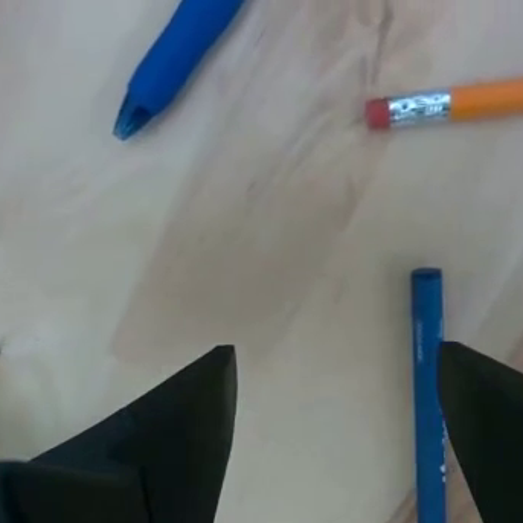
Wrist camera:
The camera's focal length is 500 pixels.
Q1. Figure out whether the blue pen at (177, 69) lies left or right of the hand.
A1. left

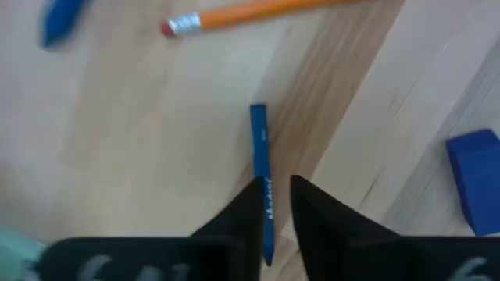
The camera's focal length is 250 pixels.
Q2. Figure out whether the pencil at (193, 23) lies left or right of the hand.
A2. left

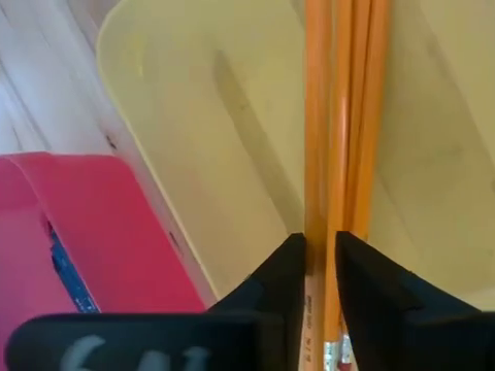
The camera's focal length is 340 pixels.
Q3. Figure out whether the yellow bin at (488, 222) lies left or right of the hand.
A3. right

